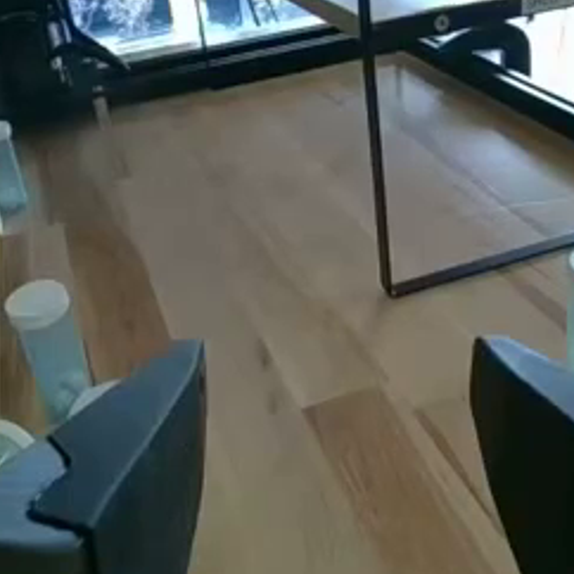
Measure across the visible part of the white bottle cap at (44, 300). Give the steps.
True size ≈ 2.6 cm
Edge pixels: (9, 319), (64, 291)
Size in the image = sqrt((64 - 9)^2 + (319 - 291)^2) = 62 px
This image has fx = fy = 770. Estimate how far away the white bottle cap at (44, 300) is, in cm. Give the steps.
Depth = focal length * true size / size in the image = 770 * 2.6 / 62 = 32.3 cm
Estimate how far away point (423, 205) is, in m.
0.50
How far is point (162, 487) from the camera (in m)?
0.08
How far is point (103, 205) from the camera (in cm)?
55.2
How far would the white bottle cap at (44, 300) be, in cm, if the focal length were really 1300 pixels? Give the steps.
Depth = focal length * true size / size in the image = 1300 * 2.6 / 62 = 54.5 cm
